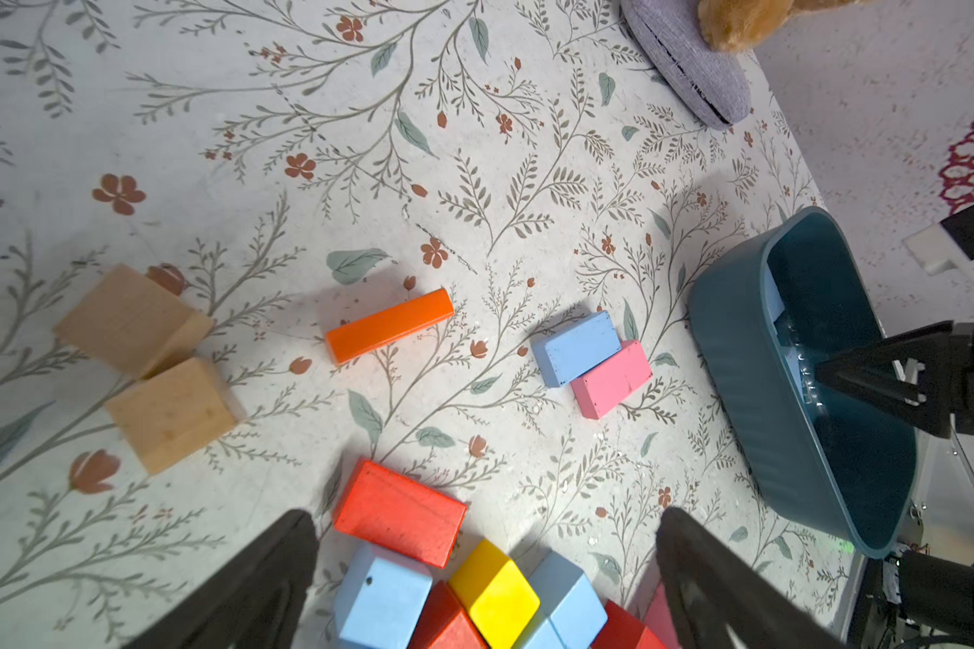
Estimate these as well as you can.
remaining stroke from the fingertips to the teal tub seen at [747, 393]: 0.171 metres
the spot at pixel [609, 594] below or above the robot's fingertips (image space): Below
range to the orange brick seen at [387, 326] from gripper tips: 0.108 metres
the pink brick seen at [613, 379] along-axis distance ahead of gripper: 0.145 metres
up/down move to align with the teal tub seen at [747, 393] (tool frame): Down 0.091 metres
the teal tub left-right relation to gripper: Right
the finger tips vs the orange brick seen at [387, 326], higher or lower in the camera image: Lower
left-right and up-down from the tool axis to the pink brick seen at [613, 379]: Right 0.083 metres, down 0.059 metres
